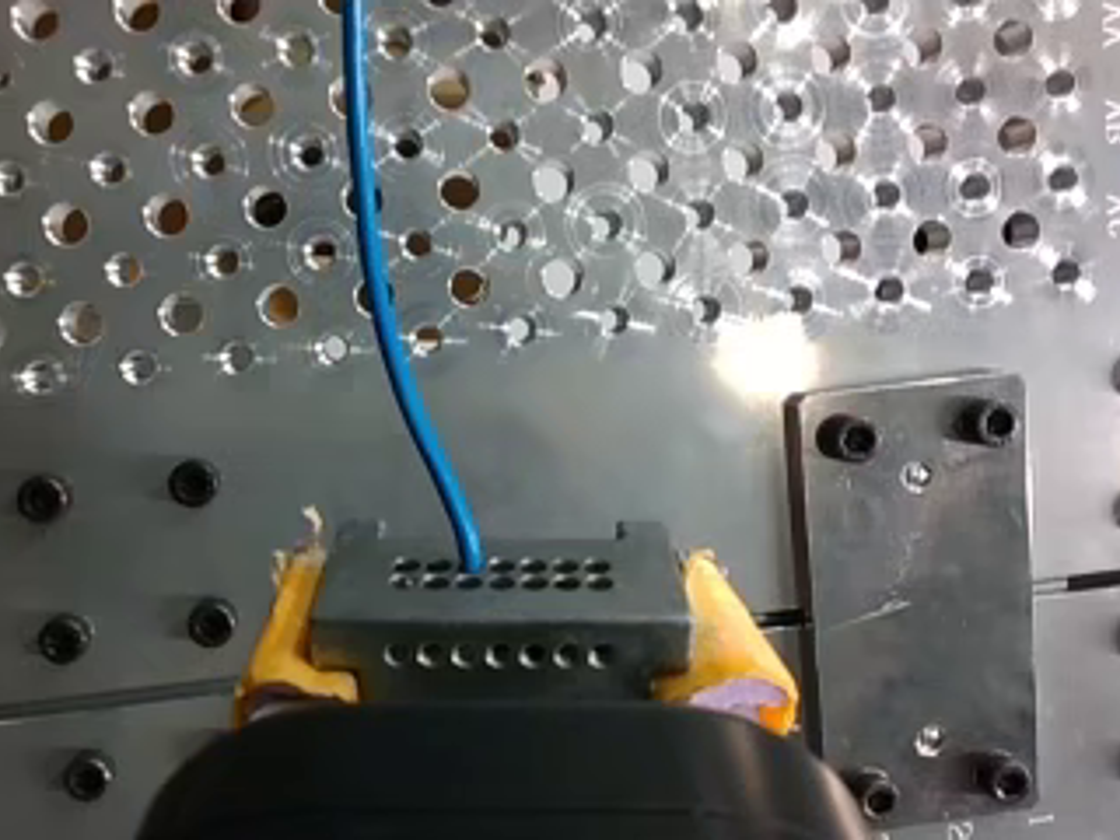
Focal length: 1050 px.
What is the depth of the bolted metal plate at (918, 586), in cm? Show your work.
Actual span ≈ 5.1 cm
Opposite edges: (804, 605), (1032, 594)
Apparent span = √((1032 - 804)² + (605 - 594)²) = 228 px
Distance = focal length × actual span / apparent span = 1050 × 5.1 / 228 = 23.5 cm
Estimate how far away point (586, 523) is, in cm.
23.1
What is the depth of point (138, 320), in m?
0.218
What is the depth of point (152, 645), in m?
0.227
